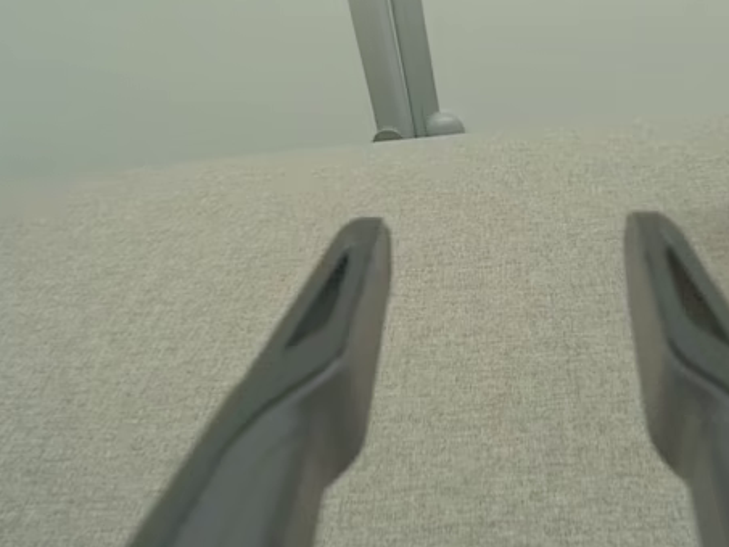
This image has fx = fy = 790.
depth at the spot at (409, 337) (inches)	13.2
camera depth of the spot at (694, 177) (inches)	15.6
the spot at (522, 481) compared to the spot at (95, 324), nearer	spot at (522, 481)
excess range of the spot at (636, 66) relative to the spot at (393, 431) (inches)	18.3
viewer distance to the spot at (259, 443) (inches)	3.4
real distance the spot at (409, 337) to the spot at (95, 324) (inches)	6.0
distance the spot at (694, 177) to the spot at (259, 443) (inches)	14.4
